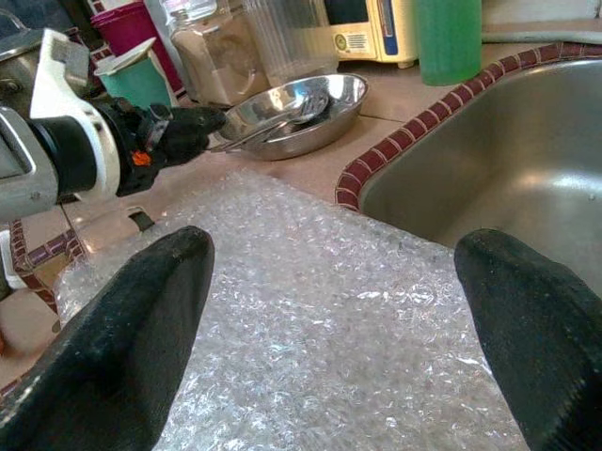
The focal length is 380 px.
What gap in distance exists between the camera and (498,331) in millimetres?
82

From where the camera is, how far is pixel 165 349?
0.232 ft

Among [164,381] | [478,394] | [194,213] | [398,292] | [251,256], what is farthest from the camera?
[194,213]

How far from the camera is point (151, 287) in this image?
6.9 centimetres

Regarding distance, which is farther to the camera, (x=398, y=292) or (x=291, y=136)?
(x=291, y=136)

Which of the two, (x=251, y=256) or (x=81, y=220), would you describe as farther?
(x=81, y=220)

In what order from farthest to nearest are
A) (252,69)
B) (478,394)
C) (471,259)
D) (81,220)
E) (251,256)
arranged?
1. (252,69)
2. (81,220)
3. (251,256)
4. (478,394)
5. (471,259)

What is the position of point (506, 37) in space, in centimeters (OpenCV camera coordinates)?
(22.9, -20.6, 42.0)

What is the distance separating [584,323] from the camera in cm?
6.0

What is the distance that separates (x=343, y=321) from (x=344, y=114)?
219mm

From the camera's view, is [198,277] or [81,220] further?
[81,220]

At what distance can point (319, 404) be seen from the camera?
0.447ft

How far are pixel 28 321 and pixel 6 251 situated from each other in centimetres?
11.6

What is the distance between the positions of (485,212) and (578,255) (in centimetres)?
9.4

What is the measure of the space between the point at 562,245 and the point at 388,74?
26.3cm

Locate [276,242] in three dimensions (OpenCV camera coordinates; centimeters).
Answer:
(-1.5, 1.3, 22.3)

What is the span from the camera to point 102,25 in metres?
0.633

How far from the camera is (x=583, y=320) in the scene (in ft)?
0.197

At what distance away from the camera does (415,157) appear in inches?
13.15

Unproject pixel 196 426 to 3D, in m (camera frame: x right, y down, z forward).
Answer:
(-0.041, 0.081, 0.147)

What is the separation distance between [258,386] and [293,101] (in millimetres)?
351

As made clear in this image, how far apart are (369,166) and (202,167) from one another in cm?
17.9

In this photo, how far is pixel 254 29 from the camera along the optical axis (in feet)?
1.494
